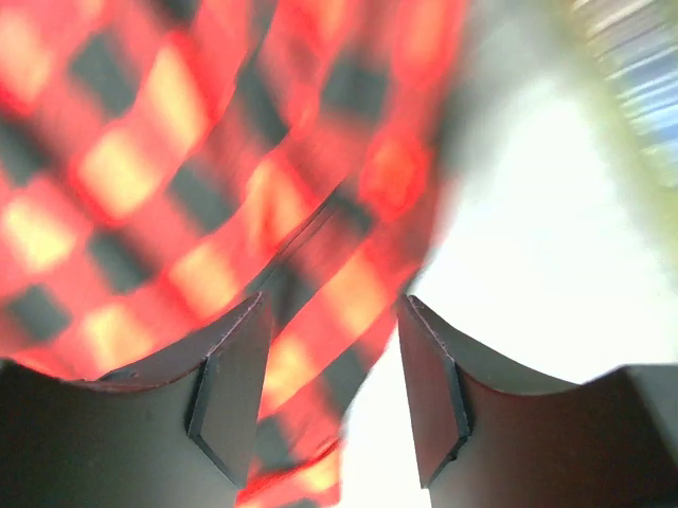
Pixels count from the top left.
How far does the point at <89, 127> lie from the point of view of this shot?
About 23.4 centimeters

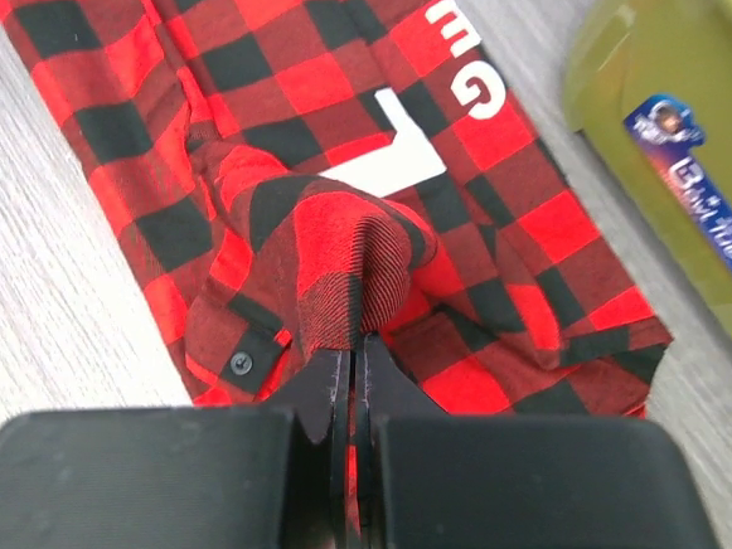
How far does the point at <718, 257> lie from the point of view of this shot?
About 25.4 centimeters

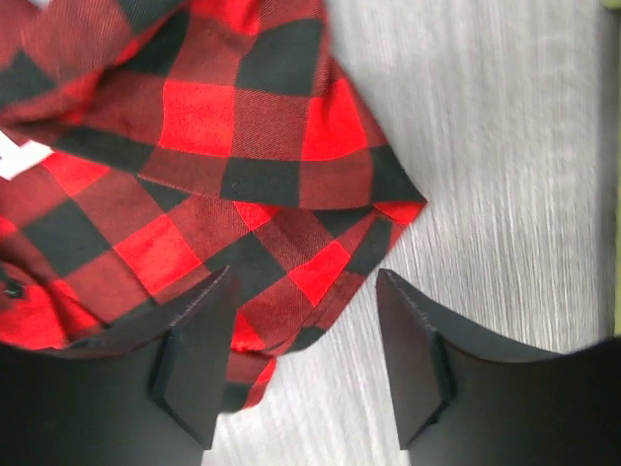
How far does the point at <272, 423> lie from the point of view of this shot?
About 27.8 centimeters

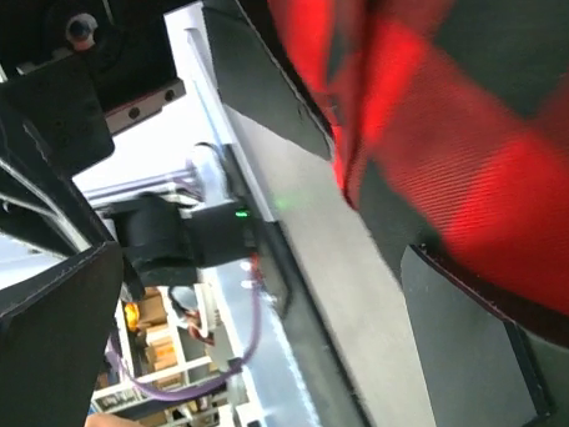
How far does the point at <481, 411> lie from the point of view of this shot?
About 9.7 centimeters

